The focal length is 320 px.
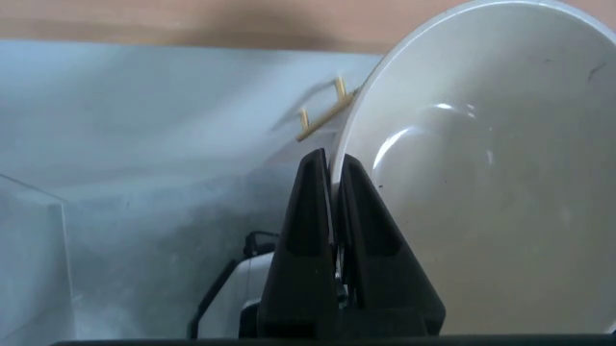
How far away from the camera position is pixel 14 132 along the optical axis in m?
0.232

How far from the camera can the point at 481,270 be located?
149 mm

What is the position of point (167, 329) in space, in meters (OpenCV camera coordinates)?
(-0.343, 0.383, 0.786)

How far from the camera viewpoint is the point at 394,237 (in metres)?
0.080

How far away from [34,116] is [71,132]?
0.144 feet

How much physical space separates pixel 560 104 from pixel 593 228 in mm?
54

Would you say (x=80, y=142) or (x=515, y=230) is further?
(x=80, y=142)

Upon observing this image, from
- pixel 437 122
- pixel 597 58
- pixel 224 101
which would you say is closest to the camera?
pixel 597 58

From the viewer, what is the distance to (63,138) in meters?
0.267

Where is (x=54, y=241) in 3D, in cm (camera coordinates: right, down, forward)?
(-50.5, 13.2, 63.4)

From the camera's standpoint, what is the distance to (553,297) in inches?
5.16

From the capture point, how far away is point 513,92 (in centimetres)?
14.2

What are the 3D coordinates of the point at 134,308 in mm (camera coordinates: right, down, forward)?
(-412, 318, 759)

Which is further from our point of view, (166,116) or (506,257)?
(166,116)

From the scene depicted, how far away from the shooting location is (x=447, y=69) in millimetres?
135

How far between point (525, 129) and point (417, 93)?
5.5 centimetres

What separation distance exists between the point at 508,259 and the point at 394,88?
96 millimetres

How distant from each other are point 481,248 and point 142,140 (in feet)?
1.024

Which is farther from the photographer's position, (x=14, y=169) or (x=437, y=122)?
(x=14, y=169)

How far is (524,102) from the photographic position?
0.466 ft

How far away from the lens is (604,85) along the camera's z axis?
12.0 centimetres

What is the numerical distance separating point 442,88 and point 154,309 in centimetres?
85.3

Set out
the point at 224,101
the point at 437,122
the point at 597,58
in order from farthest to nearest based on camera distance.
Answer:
1. the point at 224,101
2. the point at 437,122
3. the point at 597,58
